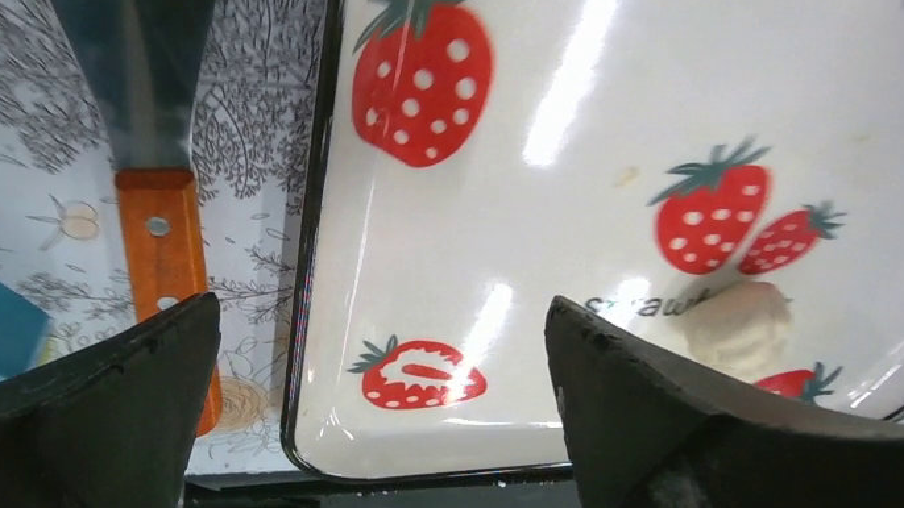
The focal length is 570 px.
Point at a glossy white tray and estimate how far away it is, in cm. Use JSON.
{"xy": [633, 134], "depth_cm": 19.0}
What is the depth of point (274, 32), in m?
0.154
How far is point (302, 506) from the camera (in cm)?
30.8
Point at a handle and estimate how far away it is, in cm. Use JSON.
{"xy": [156, 191], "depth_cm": 16.3}
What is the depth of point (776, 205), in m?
0.221
